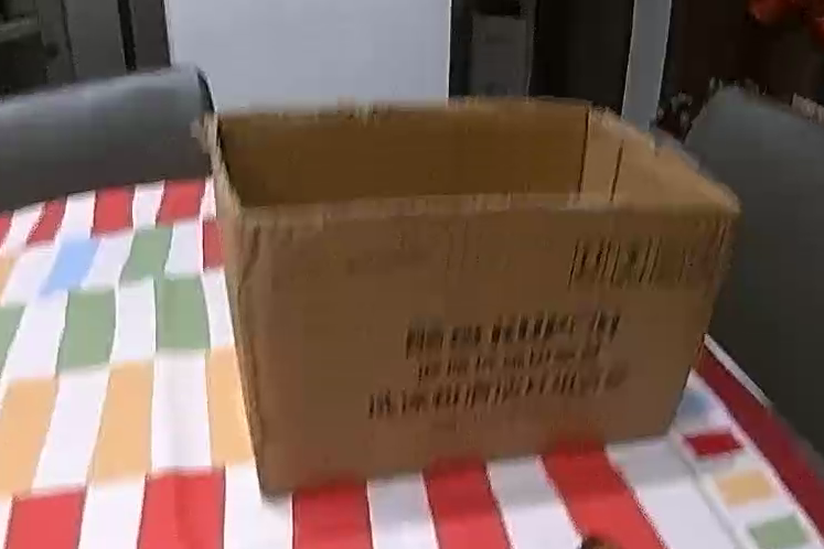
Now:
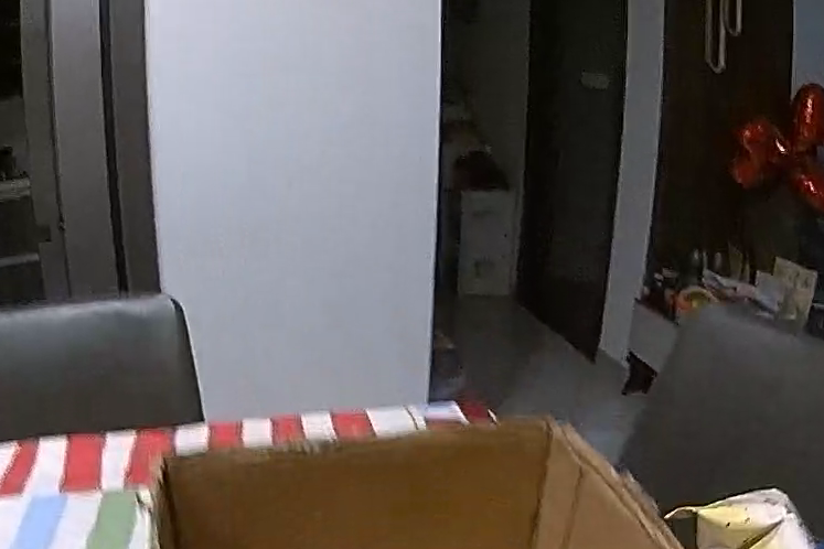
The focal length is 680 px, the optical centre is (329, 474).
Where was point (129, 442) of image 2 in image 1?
[158, 191]
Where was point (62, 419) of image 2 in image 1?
[87, 181]
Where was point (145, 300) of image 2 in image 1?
[167, 74]
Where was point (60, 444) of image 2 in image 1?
[88, 199]
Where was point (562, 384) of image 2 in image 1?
hidden
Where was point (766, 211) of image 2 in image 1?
[784, 52]
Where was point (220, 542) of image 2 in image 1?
[270, 209]
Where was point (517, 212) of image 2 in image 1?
[529, 39]
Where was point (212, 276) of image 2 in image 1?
[225, 77]
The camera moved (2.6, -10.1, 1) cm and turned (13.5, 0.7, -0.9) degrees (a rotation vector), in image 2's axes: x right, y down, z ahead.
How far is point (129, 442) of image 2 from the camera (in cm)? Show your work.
Match in image 1: (158, 191)
Lens distortion: too large to triangulate
Estimated depth ≈ 68.0 cm
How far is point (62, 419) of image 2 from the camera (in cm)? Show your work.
Match in image 1: (87, 181)
Lens distortion: too large to triangulate
Estimated depth ≈ 76.9 cm
